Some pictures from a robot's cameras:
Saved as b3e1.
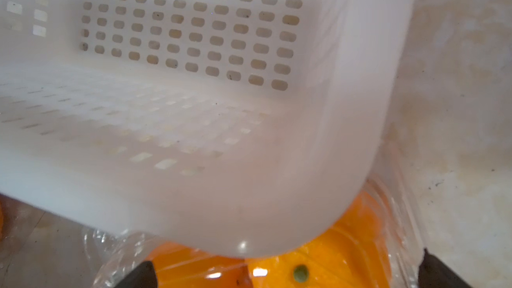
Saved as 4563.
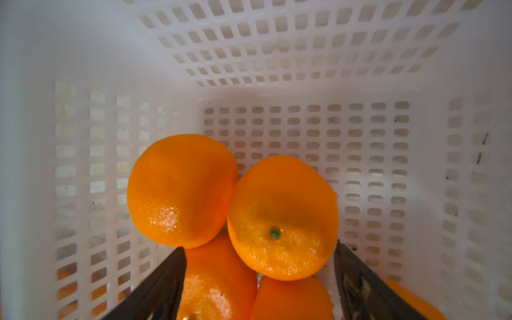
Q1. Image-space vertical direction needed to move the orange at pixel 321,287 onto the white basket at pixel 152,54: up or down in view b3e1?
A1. Up

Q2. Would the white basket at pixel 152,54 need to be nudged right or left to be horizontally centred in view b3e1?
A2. Right

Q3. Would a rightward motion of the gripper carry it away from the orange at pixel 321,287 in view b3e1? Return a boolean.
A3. False

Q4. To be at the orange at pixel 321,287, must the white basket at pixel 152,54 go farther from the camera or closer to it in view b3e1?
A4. Closer

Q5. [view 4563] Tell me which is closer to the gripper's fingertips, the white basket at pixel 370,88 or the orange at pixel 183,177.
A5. The orange

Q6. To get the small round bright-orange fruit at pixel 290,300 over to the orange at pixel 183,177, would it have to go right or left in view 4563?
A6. Left

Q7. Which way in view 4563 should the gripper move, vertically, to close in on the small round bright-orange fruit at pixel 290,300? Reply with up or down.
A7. Down

